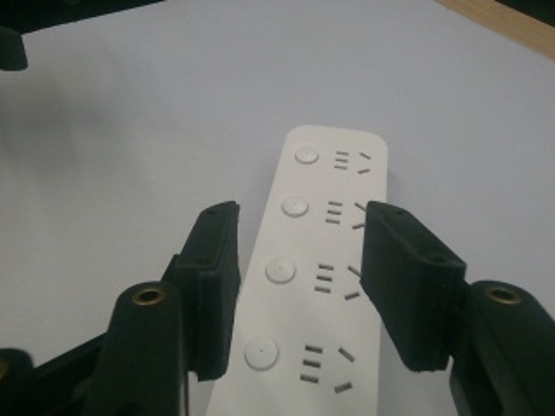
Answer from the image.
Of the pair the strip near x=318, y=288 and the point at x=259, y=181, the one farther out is the point at x=259, y=181.
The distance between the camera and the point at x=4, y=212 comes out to 10.0 inches.
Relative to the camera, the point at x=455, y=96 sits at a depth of 13.4 inches.
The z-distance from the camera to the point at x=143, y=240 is 9.5 inches.
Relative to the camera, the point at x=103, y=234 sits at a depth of 9.6 inches.
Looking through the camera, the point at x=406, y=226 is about 3.5 inches away.
